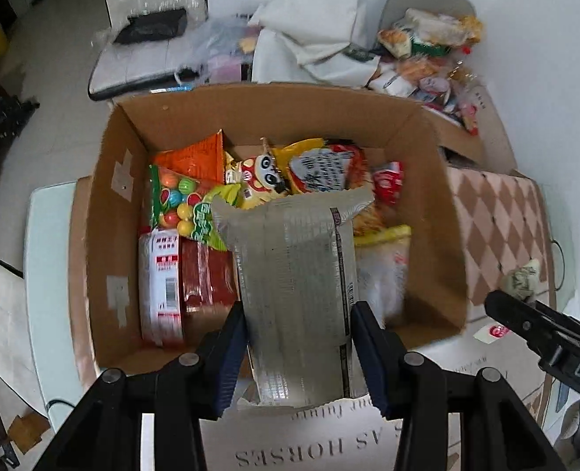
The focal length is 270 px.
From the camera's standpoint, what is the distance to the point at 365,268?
0.240m

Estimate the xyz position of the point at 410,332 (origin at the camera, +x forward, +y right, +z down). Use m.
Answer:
(0.246, 0.123, 0.100)

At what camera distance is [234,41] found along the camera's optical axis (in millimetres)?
581

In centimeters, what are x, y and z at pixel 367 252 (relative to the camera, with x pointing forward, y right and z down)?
(24.7, 7.2, 1.6)

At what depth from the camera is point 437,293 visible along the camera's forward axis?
246 millimetres

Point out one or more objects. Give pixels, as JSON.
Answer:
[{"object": "black pouch", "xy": [152, 21]}]

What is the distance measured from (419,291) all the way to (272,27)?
2.404ft

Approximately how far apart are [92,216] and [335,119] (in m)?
0.257

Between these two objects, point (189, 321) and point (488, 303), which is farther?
point (189, 321)

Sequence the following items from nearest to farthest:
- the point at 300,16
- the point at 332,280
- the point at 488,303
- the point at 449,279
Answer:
the point at 332,280, the point at 488,303, the point at 449,279, the point at 300,16

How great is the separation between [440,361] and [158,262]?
0.375 meters

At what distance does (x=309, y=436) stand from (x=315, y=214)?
29.7 cm

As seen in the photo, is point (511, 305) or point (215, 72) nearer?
point (511, 305)

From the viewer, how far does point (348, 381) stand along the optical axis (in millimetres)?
112

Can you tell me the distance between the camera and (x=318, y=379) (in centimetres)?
11.2

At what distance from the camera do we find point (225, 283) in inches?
10.42

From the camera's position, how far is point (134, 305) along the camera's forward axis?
0.792 ft

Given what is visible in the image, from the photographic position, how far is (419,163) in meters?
0.266
